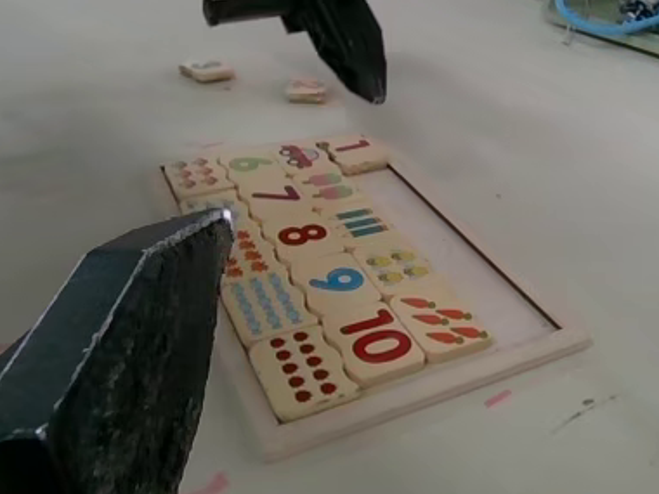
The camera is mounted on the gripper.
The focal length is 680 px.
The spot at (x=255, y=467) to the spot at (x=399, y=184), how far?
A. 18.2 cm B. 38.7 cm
A.
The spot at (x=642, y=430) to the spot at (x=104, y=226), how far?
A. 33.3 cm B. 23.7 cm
B.
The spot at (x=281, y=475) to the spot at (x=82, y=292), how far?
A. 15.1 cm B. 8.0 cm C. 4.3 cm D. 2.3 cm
A.
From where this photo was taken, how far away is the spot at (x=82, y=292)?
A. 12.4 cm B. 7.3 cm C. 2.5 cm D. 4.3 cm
B.
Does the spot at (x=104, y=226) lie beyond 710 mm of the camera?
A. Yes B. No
B.
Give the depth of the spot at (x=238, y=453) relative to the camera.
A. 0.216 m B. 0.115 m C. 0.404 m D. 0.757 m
A.
